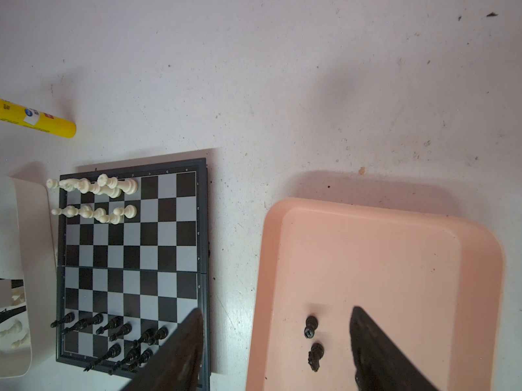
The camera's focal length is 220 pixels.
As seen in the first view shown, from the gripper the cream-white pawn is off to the left.
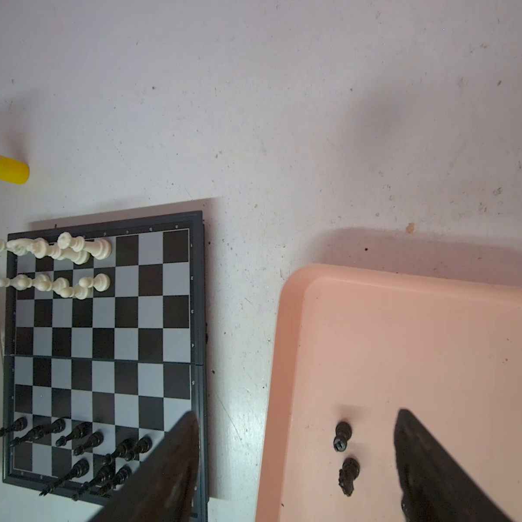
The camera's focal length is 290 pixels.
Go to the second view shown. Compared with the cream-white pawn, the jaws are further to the right in the image.
